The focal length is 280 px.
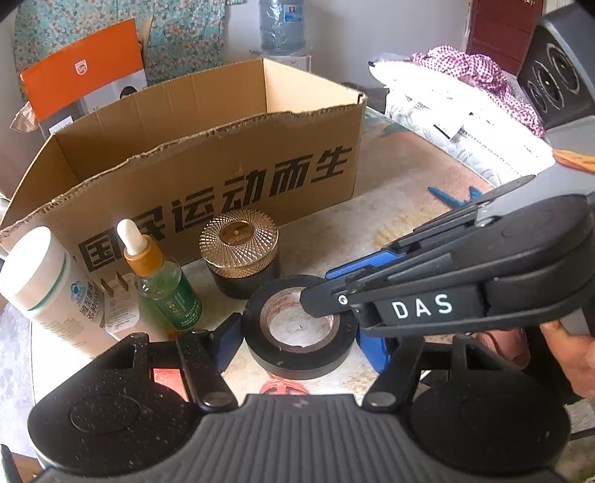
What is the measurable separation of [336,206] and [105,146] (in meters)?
0.32

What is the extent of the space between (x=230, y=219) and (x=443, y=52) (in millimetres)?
611

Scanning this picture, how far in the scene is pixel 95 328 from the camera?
14.7 centimetres

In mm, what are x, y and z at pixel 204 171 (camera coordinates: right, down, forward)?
(-66, -58, 180)

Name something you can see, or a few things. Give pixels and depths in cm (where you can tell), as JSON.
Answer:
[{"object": "green dropper bottle", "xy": [163, 286], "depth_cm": 15.9}, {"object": "white bottle", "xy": [56, 290]}, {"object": "open cardboard box", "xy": [207, 167], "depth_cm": 17.9}, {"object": "white plug", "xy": [118, 308], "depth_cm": 15.4}, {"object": "orange carton", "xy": [85, 78]}, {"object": "black tape roll", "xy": [298, 334], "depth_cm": 19.7}]

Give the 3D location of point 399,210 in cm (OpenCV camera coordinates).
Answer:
(10.8, -4.7, 28.3)

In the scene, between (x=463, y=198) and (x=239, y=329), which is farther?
(x=463, y=198)

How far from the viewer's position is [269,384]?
0.563 feet

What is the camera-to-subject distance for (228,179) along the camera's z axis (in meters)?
0.20

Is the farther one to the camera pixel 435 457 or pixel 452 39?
pixel 452 39

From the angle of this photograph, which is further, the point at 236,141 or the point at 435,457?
the point at 236,141

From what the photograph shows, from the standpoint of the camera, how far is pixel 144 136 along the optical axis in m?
0.32

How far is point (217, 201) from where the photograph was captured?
20.6cm

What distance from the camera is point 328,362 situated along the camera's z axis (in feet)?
0.43

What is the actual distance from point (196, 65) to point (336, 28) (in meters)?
1.00

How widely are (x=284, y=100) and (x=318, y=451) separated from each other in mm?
369

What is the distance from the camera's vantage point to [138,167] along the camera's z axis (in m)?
0.15

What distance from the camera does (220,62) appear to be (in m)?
1.36
